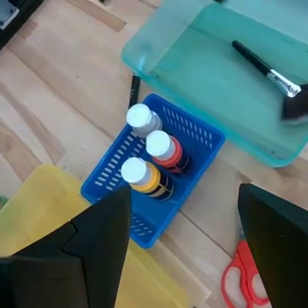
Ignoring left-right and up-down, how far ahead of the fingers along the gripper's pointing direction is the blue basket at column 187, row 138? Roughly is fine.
10 inches.
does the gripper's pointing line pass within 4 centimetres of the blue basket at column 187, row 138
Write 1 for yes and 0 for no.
0
